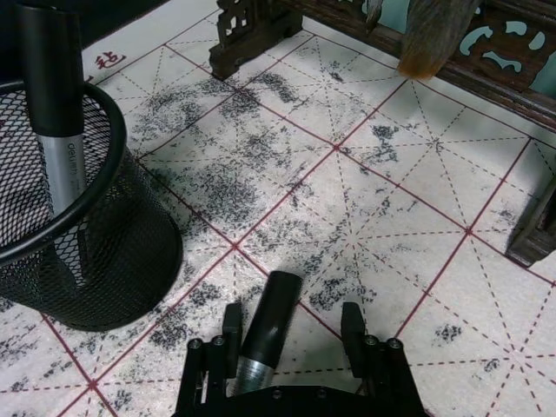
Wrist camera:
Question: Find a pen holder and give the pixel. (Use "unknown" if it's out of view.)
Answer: (x=96, y=260)

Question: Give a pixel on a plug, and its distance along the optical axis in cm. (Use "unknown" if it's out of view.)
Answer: unknown

